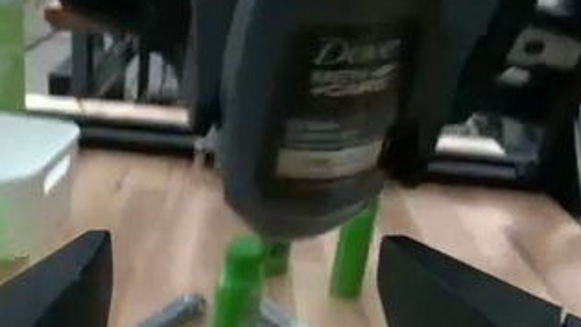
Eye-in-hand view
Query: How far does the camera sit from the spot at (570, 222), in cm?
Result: Close to 71 centimetres.
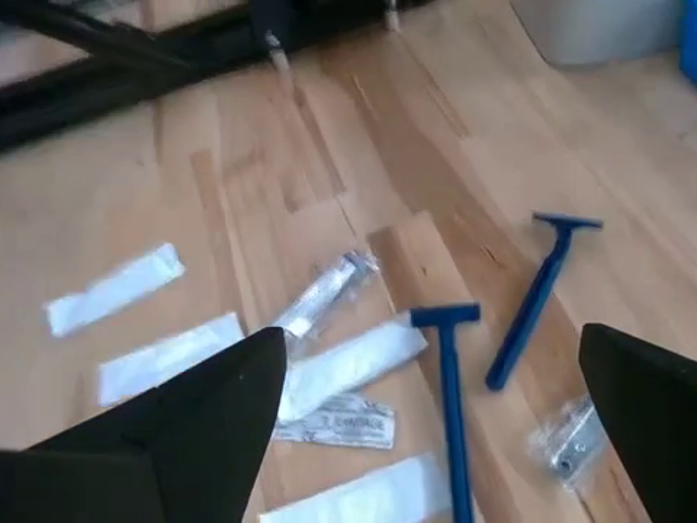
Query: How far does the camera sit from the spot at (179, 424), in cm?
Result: Close to 7 centimetres.
